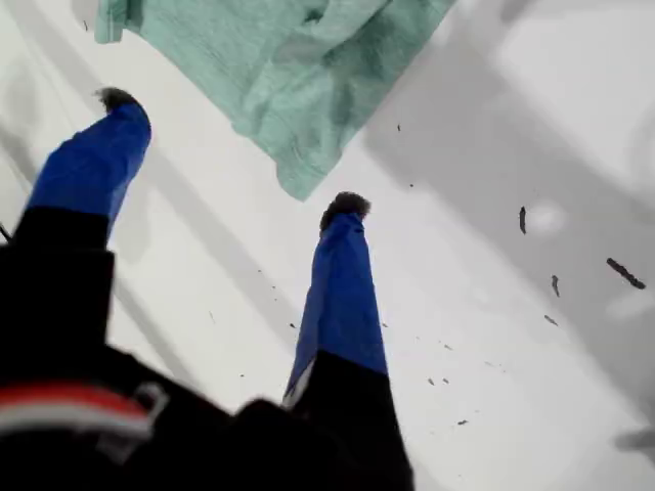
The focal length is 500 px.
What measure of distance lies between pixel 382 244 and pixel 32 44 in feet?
1.014

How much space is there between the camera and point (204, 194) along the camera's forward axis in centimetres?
31.7

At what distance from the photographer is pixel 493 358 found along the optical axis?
0.232 metres

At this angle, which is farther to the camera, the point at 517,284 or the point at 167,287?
the point at 167,287

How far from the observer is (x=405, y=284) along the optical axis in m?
0.247

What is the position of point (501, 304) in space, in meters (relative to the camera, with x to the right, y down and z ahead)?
(0.077, 0.025, 0.219)

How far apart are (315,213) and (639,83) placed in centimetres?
15.4

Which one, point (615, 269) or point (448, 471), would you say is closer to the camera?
point (615, 269)

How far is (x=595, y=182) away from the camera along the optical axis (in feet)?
0.584

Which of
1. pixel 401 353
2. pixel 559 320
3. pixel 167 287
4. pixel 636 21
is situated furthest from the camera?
pixel 167 287

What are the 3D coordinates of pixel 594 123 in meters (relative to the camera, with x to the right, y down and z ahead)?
(0.091, -0.042, 0.171)

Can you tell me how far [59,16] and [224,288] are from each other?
0.212 metres

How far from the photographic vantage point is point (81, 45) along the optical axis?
0.335 meters

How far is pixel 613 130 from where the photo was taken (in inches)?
6.64

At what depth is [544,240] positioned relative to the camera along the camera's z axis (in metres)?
0.197

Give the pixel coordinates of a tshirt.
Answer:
(298, 61)

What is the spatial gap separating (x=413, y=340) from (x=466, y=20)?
0.491ft

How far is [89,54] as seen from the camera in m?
0.334
